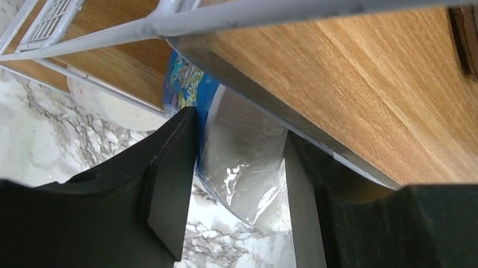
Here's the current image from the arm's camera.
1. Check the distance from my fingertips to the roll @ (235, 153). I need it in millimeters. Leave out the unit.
24
